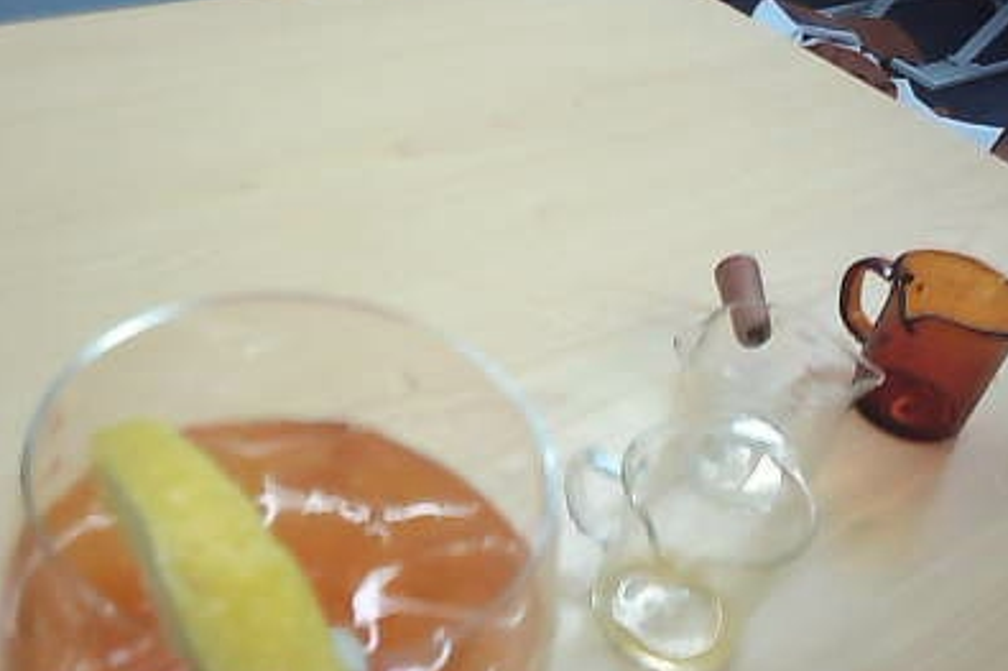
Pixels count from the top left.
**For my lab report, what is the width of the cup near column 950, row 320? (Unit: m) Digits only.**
0.073

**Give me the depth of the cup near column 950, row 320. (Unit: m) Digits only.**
0.448

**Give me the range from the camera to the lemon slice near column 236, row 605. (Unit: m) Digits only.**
0.084

